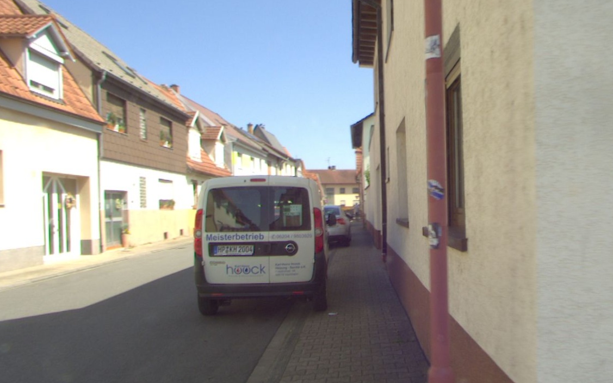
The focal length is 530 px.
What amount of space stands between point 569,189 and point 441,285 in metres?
2.25

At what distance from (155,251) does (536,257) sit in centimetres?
1900

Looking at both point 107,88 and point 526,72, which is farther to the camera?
point 107,88

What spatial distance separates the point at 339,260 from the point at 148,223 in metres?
11.8

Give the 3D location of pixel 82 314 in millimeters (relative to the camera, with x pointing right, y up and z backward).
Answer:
(-3072, -1650, -7812)

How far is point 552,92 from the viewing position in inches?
76.9

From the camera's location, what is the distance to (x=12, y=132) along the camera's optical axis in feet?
47.6

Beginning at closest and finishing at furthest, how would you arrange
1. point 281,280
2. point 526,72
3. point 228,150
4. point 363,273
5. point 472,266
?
1. point 526,72
2. point 472,266
3. point 281,280
4. point 363,273
5. point 228,150

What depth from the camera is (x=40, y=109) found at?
50.3 feet

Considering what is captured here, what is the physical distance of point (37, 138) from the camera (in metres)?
15.5

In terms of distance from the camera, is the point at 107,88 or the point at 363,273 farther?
the point at 107,88

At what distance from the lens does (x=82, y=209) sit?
60.3ft

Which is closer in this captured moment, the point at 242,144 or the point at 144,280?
the point at 144,280

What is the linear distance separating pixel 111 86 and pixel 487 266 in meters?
19.5

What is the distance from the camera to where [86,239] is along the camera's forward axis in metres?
18.4

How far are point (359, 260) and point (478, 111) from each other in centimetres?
1111

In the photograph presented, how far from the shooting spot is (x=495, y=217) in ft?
8.53

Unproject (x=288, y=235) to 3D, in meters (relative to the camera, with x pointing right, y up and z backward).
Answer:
(-0.22, -0.55, -7.03)

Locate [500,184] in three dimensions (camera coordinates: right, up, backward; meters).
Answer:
(0.95, 0.04, -2.51)

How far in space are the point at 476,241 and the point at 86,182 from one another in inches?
687

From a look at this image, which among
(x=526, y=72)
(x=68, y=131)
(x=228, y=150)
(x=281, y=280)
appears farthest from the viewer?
(x=228, y=150)

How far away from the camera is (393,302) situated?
7.63 m

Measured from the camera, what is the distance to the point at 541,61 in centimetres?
197
